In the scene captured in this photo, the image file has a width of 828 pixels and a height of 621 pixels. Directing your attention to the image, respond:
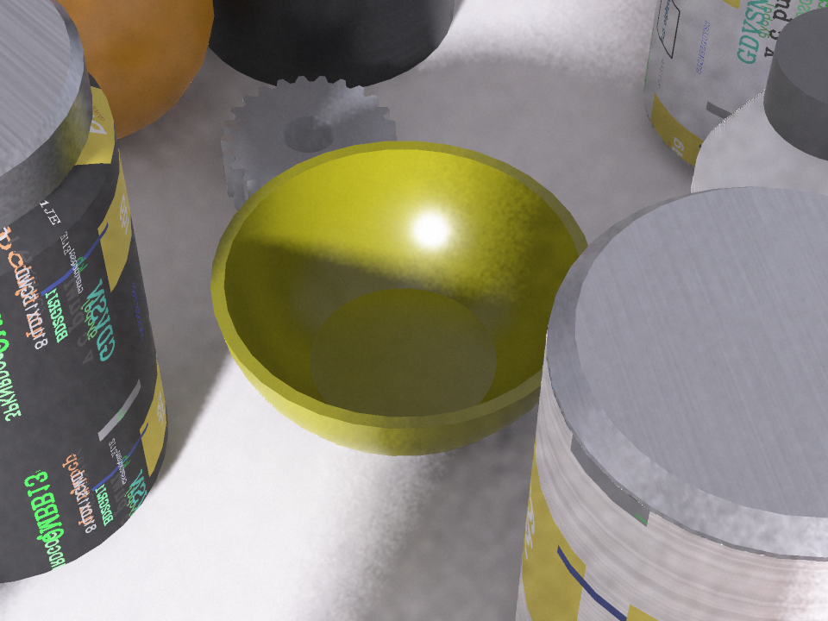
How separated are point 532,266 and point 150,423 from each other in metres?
0.099

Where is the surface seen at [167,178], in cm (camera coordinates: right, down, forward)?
(-6.5, -3.5, 42.5)

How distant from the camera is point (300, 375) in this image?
374mm

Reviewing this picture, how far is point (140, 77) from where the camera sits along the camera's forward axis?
39.7 cm

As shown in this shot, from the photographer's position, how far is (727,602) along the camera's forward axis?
239 millimetres

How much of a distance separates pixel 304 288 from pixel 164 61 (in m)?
0.068

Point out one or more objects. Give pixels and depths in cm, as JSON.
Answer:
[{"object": "bowl", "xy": [395, 294], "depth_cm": 39.3}]

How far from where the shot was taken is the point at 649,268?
0.842 ft

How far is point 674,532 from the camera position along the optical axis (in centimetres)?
23.2

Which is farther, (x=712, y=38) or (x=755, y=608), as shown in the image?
(x=712, y=38)

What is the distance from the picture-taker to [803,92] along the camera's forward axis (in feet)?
0.951

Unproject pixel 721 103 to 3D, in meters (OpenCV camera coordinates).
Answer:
(0.077, -0.052, 0.401)

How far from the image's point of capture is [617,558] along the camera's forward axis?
9.73 inches

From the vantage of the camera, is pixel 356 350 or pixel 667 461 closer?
pixel 667 461

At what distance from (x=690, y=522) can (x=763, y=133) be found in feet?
0.339

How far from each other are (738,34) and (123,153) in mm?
165

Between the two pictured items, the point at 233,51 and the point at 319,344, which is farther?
the point at 233,51

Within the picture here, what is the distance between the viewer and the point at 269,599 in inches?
13.47
